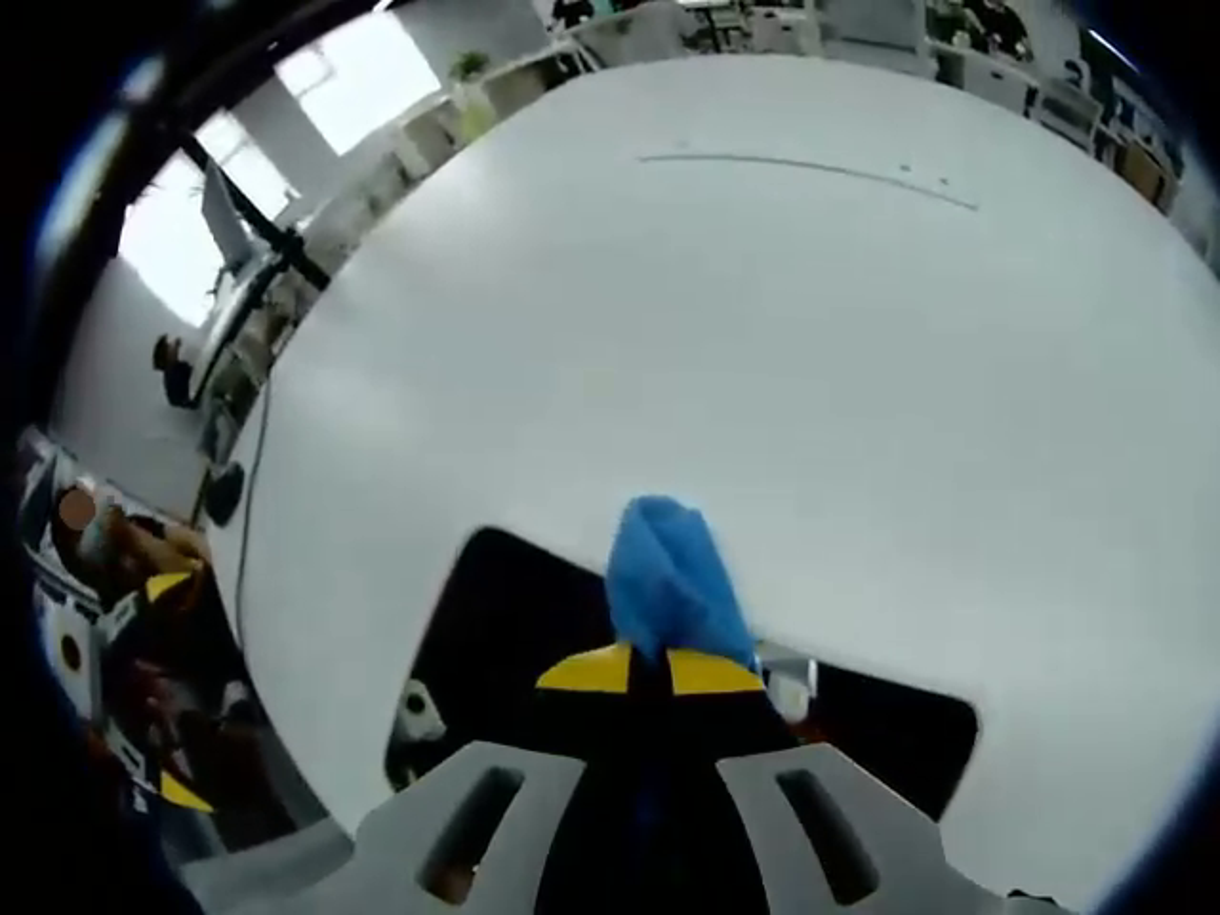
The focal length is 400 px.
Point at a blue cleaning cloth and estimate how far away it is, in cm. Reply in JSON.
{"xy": [671, 595], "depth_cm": 11.1}
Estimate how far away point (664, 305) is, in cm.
20.1
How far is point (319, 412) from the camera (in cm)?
28.2
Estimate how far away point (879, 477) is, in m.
0.136
